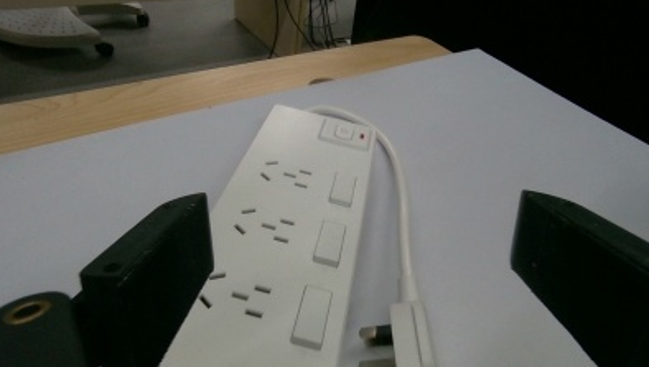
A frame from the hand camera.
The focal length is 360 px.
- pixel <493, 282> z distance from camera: 22.7 cm
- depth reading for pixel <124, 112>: 31.9 cm
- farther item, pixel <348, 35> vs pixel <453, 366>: pixel <348, 35>
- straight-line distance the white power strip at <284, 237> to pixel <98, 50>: 170.1 cm
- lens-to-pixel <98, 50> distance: 149.5 cm
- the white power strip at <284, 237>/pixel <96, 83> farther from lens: pixel <96, 83>
